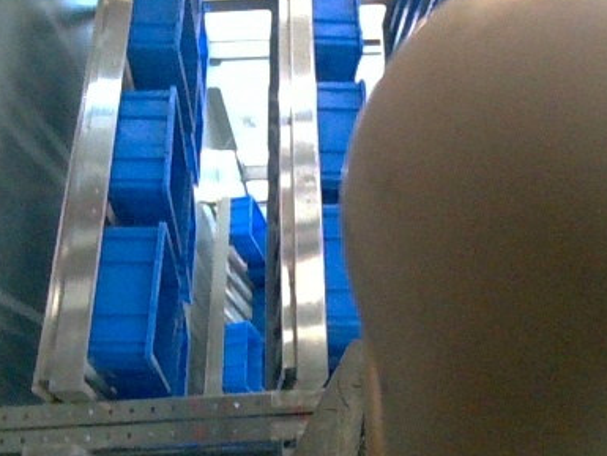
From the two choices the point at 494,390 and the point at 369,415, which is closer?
the point at 494,390

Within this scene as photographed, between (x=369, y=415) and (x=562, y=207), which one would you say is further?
(x=369, y=415)

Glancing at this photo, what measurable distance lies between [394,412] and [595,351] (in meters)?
0.02

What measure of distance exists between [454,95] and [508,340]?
0.02 meters

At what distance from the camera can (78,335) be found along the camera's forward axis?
1.43 metres

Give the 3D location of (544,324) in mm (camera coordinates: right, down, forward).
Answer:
(21, 8, 53)

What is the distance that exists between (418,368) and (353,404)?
0.067ft

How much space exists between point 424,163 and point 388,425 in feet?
0.09

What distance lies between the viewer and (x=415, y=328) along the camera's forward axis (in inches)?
2.42

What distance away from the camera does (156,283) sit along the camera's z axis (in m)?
1.51

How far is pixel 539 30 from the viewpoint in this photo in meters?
0.06

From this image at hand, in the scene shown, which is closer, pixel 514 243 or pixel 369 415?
pixel 514 243

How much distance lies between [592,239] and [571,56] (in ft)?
0.06

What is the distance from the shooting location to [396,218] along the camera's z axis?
0.208 ft

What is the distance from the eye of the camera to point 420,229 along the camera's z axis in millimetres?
60

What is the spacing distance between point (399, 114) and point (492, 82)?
1.1 centimetres

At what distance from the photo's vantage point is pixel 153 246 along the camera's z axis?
61.35 inches

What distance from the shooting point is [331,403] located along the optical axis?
8.0 cm

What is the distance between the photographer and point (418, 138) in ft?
0.20

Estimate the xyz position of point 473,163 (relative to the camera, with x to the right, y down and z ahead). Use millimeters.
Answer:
(15, -6, 56)

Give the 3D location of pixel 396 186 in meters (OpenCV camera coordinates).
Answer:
(0.009, -0.004, 0.064)
